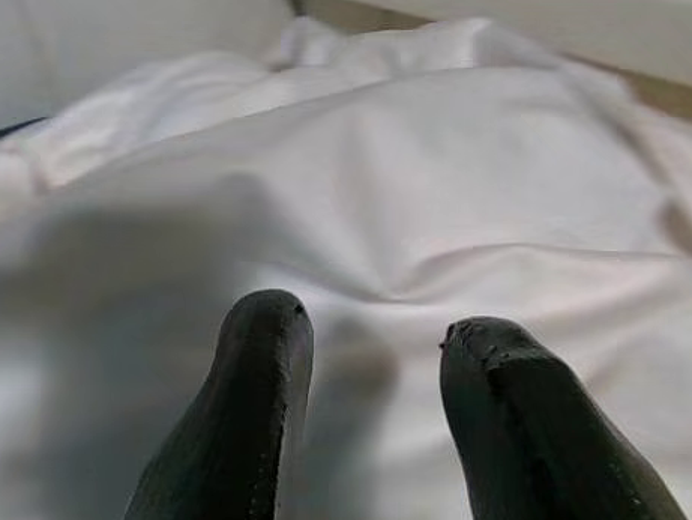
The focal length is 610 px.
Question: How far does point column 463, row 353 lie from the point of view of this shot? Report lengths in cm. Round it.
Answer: 9

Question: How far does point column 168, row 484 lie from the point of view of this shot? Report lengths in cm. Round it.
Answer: 6

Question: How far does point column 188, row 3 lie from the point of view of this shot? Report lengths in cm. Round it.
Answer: 30

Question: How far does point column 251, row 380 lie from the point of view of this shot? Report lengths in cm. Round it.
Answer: 7

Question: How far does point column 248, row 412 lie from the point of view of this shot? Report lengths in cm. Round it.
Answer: 7

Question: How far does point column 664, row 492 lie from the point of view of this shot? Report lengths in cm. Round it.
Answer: 6

